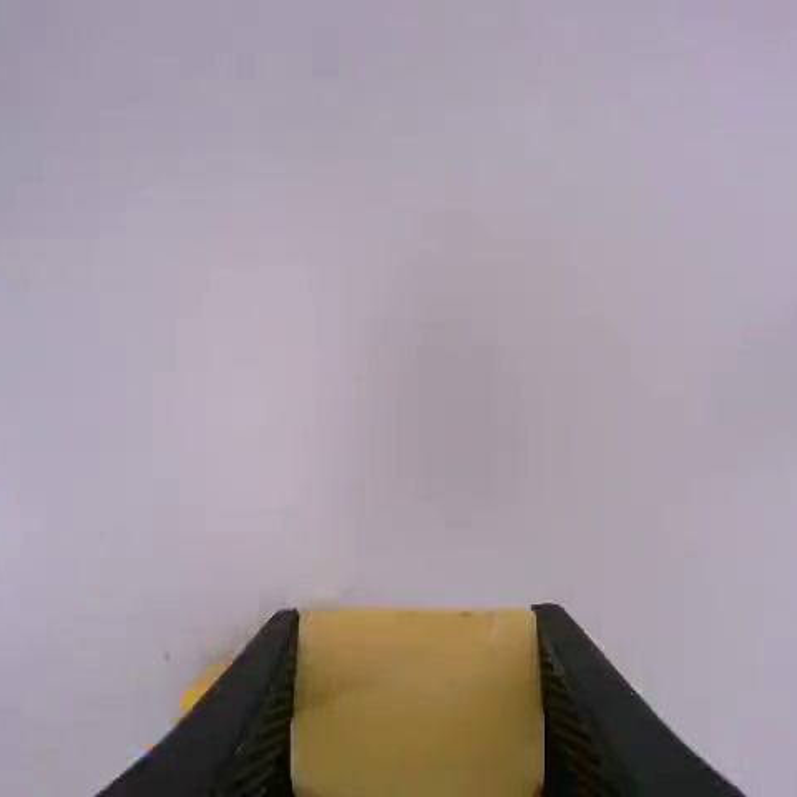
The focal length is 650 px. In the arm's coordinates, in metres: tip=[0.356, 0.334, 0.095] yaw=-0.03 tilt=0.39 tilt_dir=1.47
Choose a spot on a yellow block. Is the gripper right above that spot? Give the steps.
Yellow block: at (415, 704)
Going straight down, the gripper lands at: (425, 644)
Offset right in the image ≈ -0.002 m
Offset up in the image ≈ -0.002 m
Image right, in the arm's axes = (cos(yaw), sin(yaw)) = (cos(-0.03), sin(-0.03)) = (1.000, -0.030)
Image up, in the arm's axes = (-sin(yaw), cos(yaw)) = (0.030, 1.000)
Move = offset right · image right + offset up · image up = -0.002 · (1.000, -0.030) + (-0.002) · (0.030, 1.000) = (-0.002, -0.002) m
Goal = tip + move = (0.356, 0.334) + (-0.002, -0.002) = (0.354, 0.332) m
Length of the move = √((-0.002)² + (-0.002)²) = 0.003 m
Lined up (within 0.02 m)? 0.003 < 0.02, so yes
